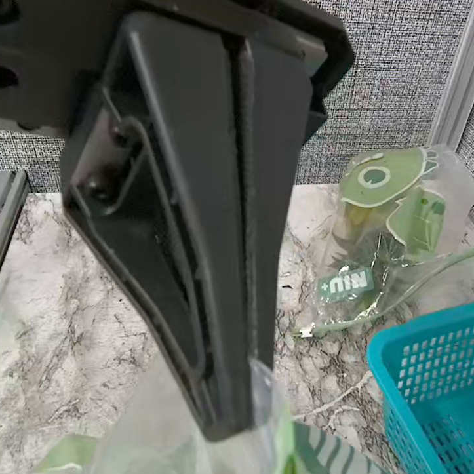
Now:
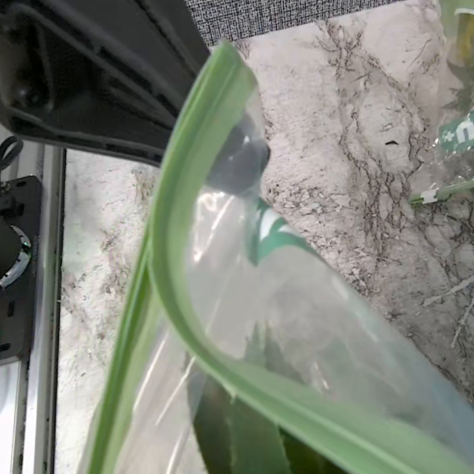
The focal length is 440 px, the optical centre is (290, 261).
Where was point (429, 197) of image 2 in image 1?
[305, 332]
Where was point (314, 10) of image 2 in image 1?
hidden
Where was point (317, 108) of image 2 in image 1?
hidden
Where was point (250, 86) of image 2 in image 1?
moved
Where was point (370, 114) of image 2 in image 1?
hidden
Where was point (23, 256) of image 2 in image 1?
out of view
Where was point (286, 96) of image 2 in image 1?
hidden
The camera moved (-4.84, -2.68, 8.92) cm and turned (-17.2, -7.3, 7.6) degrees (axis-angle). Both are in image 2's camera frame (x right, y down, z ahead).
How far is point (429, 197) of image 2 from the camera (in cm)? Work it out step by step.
Same point in image 1: (305, 332)
Lens distortion: small, but non-square pixels can throw off triangulation
Depth by eye: about 42.6 cm
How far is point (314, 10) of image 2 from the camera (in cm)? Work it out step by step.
Same point in image 1: hidden, so can't triangulate
Depth by eye: about 66.7 cm
